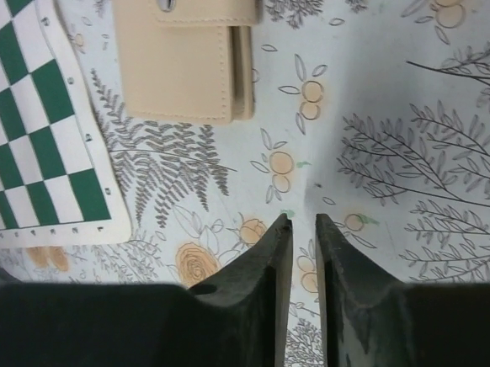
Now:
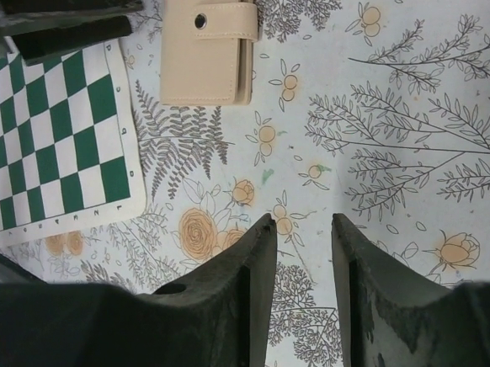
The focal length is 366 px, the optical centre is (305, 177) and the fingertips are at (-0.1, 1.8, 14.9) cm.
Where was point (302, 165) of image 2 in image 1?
[336, 211]
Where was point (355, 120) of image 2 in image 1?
[417, 159]
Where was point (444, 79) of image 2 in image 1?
out of view
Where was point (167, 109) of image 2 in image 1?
[139, 118]
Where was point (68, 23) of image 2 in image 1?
out of view
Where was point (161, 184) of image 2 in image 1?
[146, 208]
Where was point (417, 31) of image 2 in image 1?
out of view
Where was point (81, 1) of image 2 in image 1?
out of view
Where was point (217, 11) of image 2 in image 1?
out of view
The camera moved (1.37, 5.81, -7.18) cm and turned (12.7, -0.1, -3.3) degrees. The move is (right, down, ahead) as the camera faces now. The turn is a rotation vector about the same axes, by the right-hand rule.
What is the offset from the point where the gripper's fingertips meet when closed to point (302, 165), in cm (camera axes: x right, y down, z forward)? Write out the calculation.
Match in image 1: (336, 211)
Lens distortion: small
Without the rotation = (336, 211) rotated by (-12.7, 0.1, 3.3) degrees = (334, 298)
Disparity in y = 298 - 165 = 133 px
Pixels from centre = 298 - 177 = 121 px
Depth = (focal length × move down - pixels from centre × move ahead) / disparity = (366 × 5.81 - 121 × (-7.18)) / 133 = (2126.46 - (-868.78)) / 133 = 2995.24 / 133 = 22.5 cm
Right of the camera = (x - centre x) × depth / focal length = (302 - 305) × 22.5 / 366 = -0.2 cm
Down from the camera = (y - centre y) × depth / focal length = (165 - 177) × 22.5 / 366 = -0.7 cm
Offset = (right, down, depth) - fingertips = (-0.2, -0.7, 22.5) - (-0.1, 1.8, 14.9) = (-0.1, -2.5, 7.6) cm
Between the fingers? no
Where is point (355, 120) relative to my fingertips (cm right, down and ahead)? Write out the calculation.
Match in image 1: (417, 159)
Lens distortion: small
Without the rotation = (417, 159) rotated by (-12.7, 0.1, 3.3) degrees = (418, 247)
Disparity in y = 247 - 120 = 127 px
Pixels from centre = 247 - 177 = 70 px
Depth = (focal length × move down - pixels from centre × move ahead) / disparity = (366 × 5.81 - 70 × (-7.18)) / 127 = (2126.46 - (-502.6)) / 127 = 2629.06 / 127 = 20.7 cm
Right of the camera = (x - centre x) × depth / focal length = (355 - 305) × 20.7 / 366 = 2.8 cm
Down from the camera = (y - centre y) × depth / focal length = (120 - 177) × 20.7 / 366 = -3.2 cm
Offset = (right, down, depth) - fingertips = (2.8, -3.2, 20.7) - (-0.1, 1.8, 14.9) = (2.9, -5.0, 5.8) cm
Between the fingers? no
